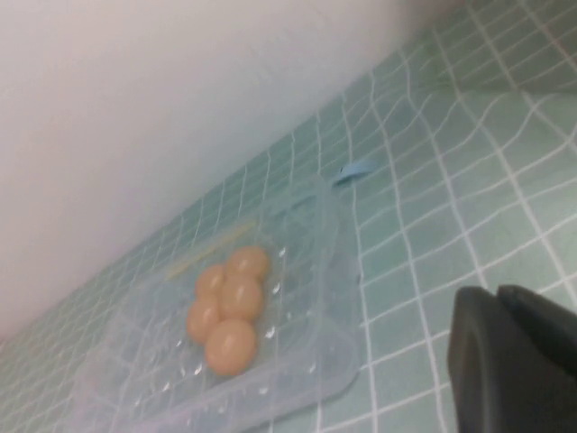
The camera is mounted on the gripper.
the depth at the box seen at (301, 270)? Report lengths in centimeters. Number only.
51.2
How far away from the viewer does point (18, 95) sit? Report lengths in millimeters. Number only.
766
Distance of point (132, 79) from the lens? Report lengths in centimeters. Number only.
75.0
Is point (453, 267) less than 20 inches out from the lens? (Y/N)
Y
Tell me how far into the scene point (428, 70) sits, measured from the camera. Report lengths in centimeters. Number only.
62.1
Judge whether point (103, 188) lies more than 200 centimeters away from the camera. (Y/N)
N
